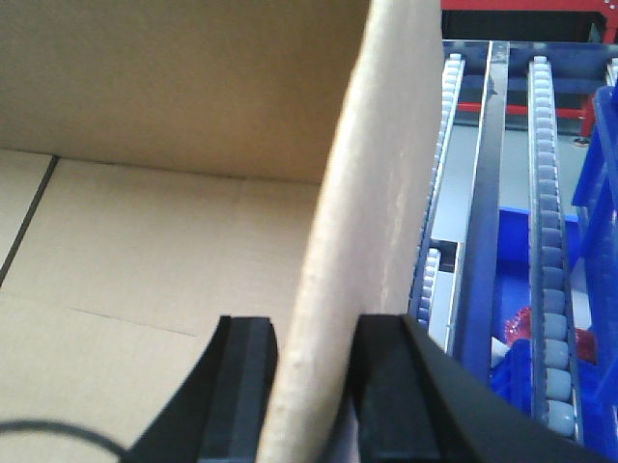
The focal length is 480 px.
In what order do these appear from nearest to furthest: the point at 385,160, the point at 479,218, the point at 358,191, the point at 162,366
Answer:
1. the point at 358,191
2. the point at 385,160
3. the point at 162,366
4. the point at 479,218

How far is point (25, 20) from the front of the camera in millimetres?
235

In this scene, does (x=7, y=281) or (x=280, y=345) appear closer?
(x=280, y=345)

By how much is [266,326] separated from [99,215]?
12.73 inches

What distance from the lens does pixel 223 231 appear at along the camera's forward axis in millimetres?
353

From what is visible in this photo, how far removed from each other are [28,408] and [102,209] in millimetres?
152

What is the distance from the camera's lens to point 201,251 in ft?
1.149

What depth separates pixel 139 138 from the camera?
33.8 cm

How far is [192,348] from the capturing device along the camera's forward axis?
322mm

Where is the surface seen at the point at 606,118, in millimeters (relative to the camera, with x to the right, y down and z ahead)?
(340, -111, 541)

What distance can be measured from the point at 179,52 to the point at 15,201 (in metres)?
0.261

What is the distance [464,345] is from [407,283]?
25.5cm

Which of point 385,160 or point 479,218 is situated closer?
point 385,160

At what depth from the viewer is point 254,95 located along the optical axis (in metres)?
0.255

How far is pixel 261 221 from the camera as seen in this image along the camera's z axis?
0.350 meters

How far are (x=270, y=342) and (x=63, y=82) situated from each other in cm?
26.0

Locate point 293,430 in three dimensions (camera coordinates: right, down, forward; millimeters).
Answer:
(-2, 33, 73)

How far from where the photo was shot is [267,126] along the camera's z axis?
0.285 m

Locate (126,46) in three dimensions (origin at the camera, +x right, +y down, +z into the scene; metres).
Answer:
(-0.090, -0.084, 0.236)

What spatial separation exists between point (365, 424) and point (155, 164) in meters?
0.336

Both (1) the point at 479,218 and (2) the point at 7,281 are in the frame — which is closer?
(2) the point at 7,281

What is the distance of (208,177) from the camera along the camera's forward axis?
0.377 metres

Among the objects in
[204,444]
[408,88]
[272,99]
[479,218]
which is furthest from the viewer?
[479,218]
